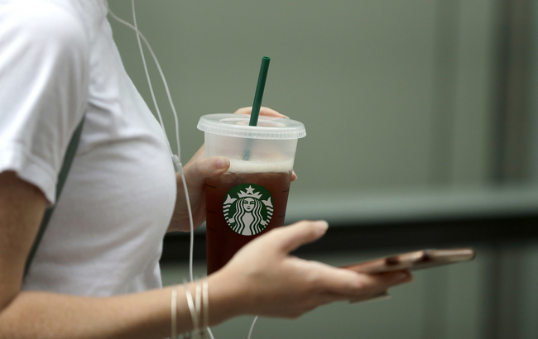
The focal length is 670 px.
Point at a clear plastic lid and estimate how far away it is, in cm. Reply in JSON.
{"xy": [252, 131], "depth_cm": 62.6}
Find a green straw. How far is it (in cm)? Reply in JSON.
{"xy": [259, 91], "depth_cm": 63.7}
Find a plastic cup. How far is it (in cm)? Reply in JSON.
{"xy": [246, 180], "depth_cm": 63.5}
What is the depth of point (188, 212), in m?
0.72
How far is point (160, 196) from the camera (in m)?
0.54
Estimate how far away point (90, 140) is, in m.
0.51
